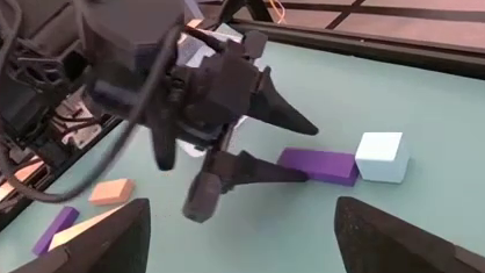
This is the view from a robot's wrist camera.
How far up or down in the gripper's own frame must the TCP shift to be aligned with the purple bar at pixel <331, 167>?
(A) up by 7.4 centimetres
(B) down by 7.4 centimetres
B
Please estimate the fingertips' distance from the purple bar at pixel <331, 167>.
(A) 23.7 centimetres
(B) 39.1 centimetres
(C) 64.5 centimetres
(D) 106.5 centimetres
A
